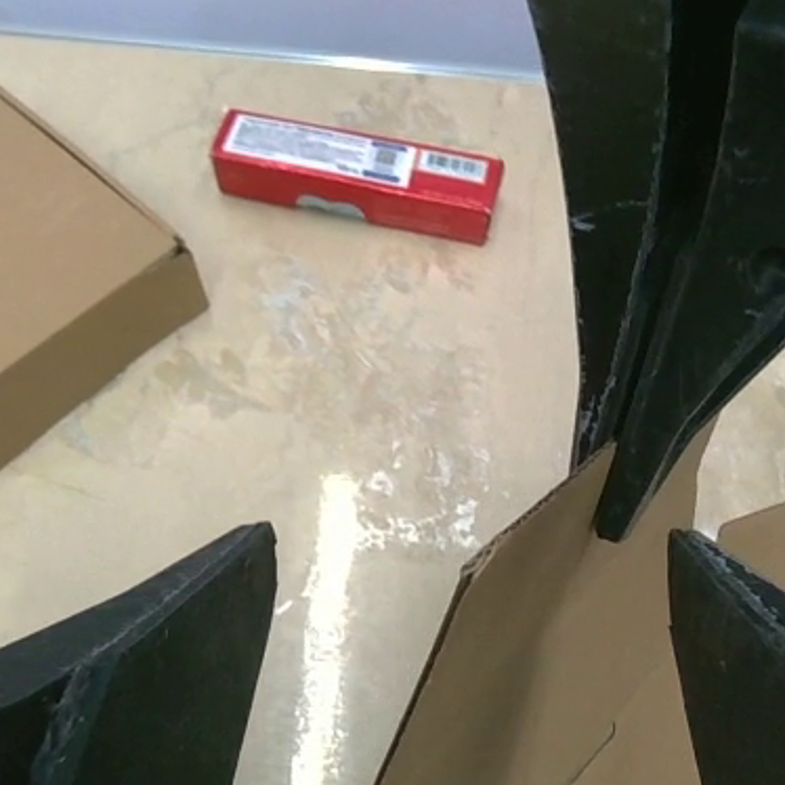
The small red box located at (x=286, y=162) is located 17.5 inches from the end effector's fingertips.
